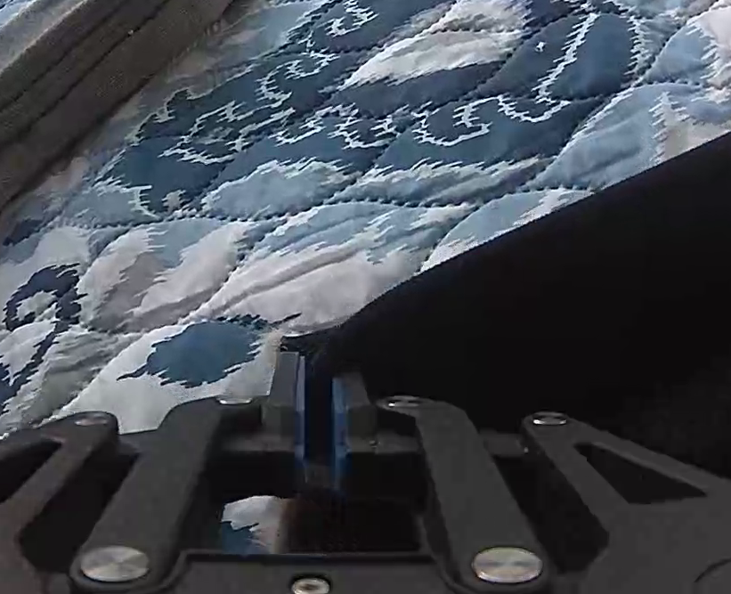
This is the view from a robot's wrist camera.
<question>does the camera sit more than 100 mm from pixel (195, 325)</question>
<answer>Yes.</answer>
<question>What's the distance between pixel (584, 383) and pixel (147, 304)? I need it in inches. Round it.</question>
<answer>6 in.</answer>
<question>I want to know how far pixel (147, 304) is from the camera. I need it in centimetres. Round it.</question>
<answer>22 cm.</answer>
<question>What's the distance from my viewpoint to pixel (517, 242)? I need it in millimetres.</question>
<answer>142 mm.</answer>
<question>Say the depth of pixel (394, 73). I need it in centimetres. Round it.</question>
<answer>25 cm.</answer>
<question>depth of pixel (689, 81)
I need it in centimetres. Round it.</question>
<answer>21 cm.</answer>
